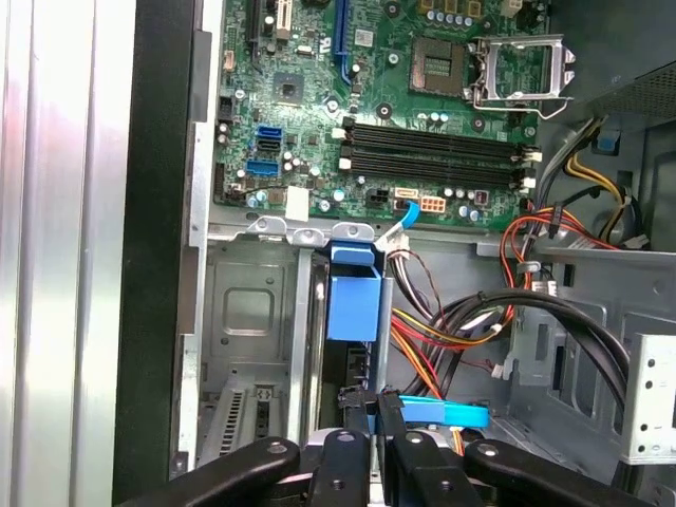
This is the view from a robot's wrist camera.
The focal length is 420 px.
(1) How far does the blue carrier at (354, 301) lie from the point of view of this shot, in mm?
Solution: 173
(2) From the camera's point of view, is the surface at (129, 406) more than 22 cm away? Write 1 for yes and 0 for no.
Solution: 0
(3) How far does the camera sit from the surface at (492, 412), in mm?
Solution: 350
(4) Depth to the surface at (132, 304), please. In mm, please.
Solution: 144
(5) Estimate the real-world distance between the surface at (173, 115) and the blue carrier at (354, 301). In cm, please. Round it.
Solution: 10
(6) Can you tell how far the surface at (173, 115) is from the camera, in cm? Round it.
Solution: 14
